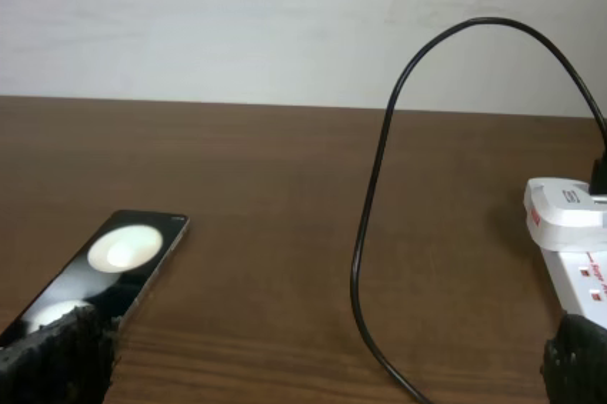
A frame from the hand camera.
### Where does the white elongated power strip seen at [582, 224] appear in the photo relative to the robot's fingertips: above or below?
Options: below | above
above

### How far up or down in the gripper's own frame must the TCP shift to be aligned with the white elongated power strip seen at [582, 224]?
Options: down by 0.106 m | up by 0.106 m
down by 0.106 m

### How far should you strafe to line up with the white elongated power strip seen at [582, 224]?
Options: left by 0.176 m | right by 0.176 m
right by 0.176 m

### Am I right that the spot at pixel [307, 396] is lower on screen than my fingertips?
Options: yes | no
yes

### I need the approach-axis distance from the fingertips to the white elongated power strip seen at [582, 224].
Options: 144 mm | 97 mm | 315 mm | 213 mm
213 mm

